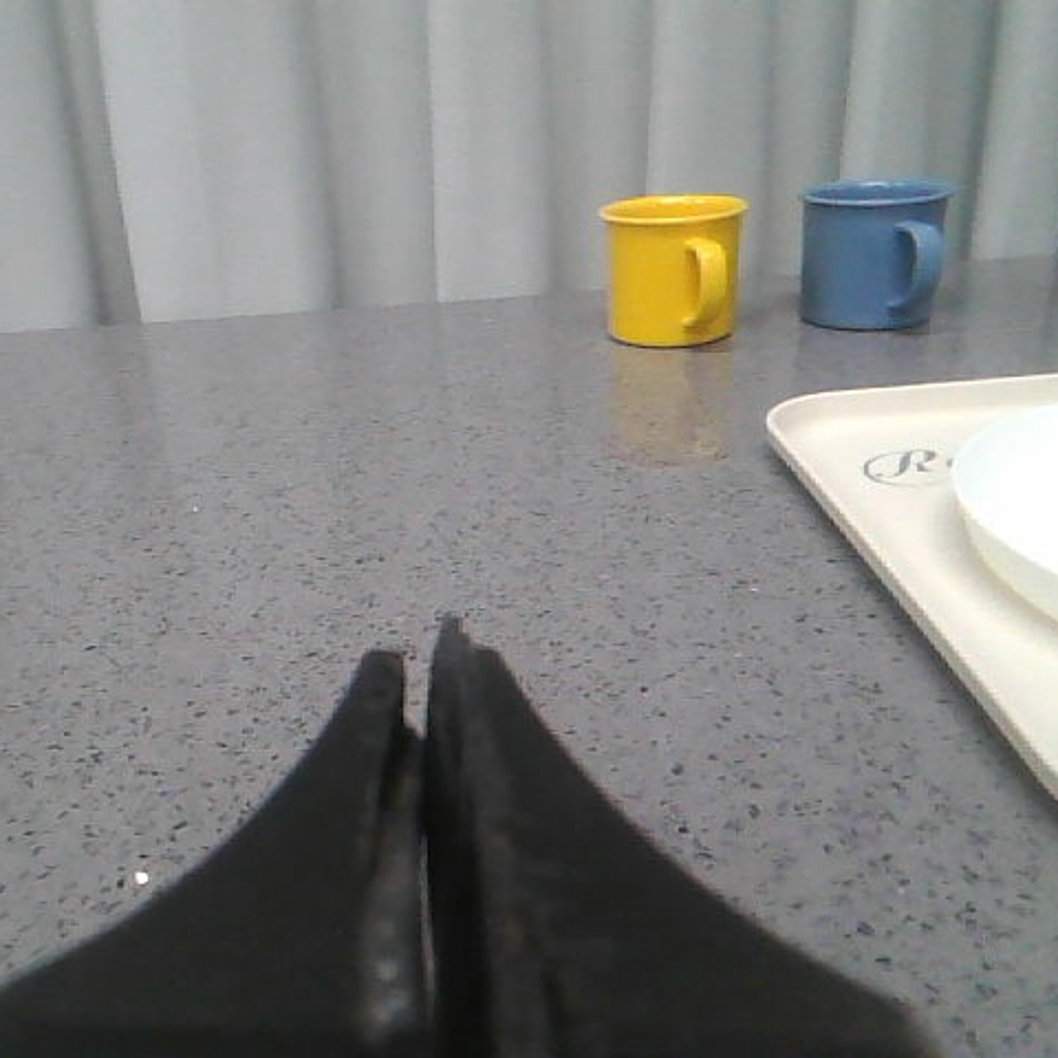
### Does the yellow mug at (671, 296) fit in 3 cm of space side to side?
No.

